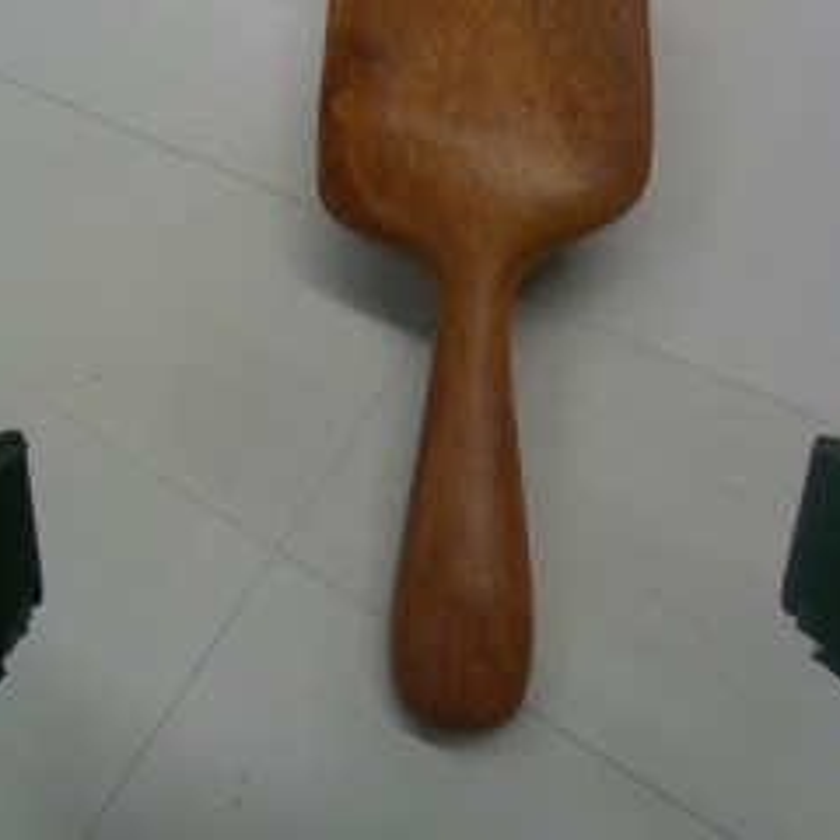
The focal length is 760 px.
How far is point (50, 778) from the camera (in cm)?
17.5
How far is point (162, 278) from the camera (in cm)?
22.8
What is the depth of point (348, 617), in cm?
17.8
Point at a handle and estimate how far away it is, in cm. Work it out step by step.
Position in the image: (460, 600)
Edge pixels: (462, 278), (462, 729)
Size in pixels = 729 - 278 = 451 px
Real size ≈ 9.8 cm
Distance from the camera = focal length · real size / size in pixels = 760 · 9.8 / 451 = 16.5 cm
